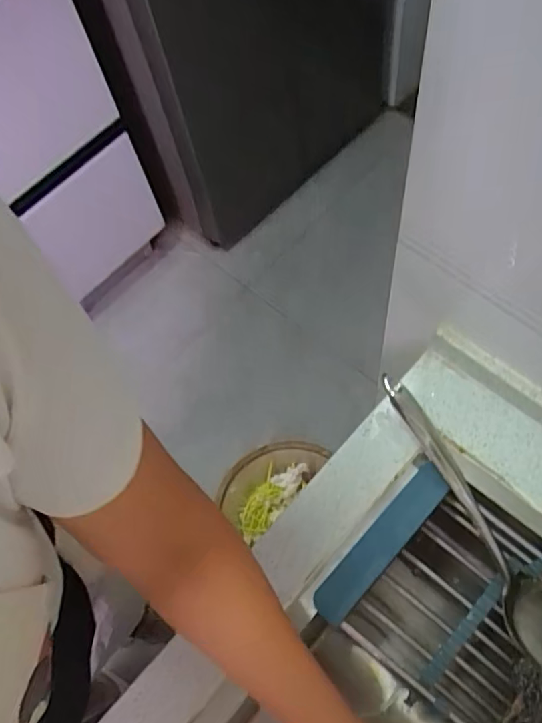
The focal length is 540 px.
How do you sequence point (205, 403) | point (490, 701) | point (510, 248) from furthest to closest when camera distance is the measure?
point (205, 403)
point (510, 248)
point (490, 701)

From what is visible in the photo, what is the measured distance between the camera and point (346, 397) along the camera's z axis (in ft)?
5.270

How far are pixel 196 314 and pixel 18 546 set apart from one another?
1.500m

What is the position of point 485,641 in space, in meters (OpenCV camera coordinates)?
(0.233, 0.305, 0.495)

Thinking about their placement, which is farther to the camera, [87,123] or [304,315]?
[304,315]

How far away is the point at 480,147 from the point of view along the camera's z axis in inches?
20.06

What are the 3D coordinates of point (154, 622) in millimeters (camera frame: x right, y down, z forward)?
(-188, 440, 835)

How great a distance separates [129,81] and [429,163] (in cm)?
105.4

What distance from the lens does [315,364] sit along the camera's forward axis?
160.8 centimetres

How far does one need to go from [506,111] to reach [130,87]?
113.5cm

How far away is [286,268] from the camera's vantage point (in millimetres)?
1638

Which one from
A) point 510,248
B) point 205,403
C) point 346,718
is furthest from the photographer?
point 205,403

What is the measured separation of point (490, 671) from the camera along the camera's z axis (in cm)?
48.2

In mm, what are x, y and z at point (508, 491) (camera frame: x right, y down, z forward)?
(245, 137, 501)

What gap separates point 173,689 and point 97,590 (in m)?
0.170

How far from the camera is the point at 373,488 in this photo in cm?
51.8

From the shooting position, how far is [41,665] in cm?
30.0

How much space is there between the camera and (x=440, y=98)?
1.585 feet

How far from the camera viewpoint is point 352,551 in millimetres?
489

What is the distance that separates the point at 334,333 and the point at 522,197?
1.036 metres

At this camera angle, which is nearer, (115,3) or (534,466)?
(534,466)

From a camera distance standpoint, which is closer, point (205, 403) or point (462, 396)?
point (462, 396)

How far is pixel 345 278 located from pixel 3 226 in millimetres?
1358
